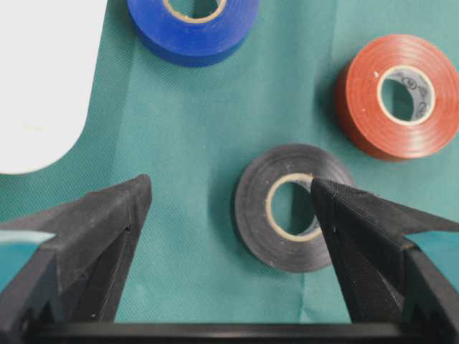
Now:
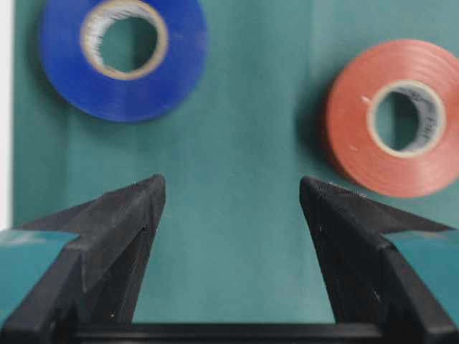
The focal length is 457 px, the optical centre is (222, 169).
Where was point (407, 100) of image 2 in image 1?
[403, 88]
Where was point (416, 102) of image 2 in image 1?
[410, 90]
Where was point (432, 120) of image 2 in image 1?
[424, 102]
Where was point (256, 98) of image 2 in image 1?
[285, 66]
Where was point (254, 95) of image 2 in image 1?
[285, 63]
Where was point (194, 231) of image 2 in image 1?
[223, 166]
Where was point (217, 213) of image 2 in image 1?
[244, 154]
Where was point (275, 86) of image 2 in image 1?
[302, 59]
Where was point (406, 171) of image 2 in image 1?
[403, 135]
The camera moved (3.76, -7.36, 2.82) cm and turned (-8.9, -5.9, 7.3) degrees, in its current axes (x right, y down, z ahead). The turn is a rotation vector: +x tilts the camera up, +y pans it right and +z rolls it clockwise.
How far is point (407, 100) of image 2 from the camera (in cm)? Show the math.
In image 1: (403, 88)
Lens distortion: small
Without the rotation = (403, 88) rotated by (8.9, 5.9, -7.3) degrees = (452, -22)
Parallax in y = -22 - 100 = -122 px
Pixels from centre = -22 - 169 = -191 px
Depth = (focal length · move down - pixels from centre · move ahead) / parallax = (457 · (-7.36) - (-191) · 2.82) / (-122) = (-3363.52 - (-538.62)) / (-122) = -2824.9 / (-122) = 23.2 cm
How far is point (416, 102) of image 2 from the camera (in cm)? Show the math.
In image 1: (410, 90)
Lens distortion: small
Without the rotation = (410, 90) rotated by (8.9, 5.9, -7.3) degrees = (460, -21)
Parallax in y = -21 - 102 = -123 px
Pixels from centre = -21 - 169 = -190 px
Depth = (focal length · move down - pixels from centre · move ahead) / parallax = (457 · (-7.36) - (-190) · 2.82) / (-123) = (-3363.52 - (-535.8)) / (-123) = -2827.72 / (-123) = 23.0 cm
